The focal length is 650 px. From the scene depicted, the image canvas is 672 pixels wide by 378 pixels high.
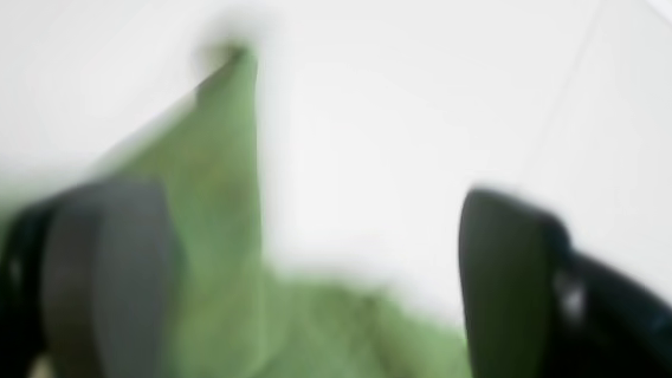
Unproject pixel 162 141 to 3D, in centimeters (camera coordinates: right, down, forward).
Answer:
(-7.0, -1.9, 26.3)

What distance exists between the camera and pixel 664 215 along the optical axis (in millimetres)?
397

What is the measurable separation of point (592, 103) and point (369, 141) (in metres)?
0.137

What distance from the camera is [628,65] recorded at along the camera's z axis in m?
0.377

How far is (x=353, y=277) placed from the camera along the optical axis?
30.2 centimetres

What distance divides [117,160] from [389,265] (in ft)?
0.445

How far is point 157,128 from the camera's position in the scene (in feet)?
0.864

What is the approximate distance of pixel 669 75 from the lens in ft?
1.276

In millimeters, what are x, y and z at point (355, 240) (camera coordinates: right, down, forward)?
(9, 25, 307)

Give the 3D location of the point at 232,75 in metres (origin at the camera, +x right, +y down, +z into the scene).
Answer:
(-0.044, -0.047, 0.278)

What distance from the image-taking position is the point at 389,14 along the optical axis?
1.037 ft

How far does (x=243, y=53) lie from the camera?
283 millimetres

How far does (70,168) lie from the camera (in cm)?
25.0

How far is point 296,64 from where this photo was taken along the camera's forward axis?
0.976 ft

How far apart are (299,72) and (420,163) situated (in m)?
0.075
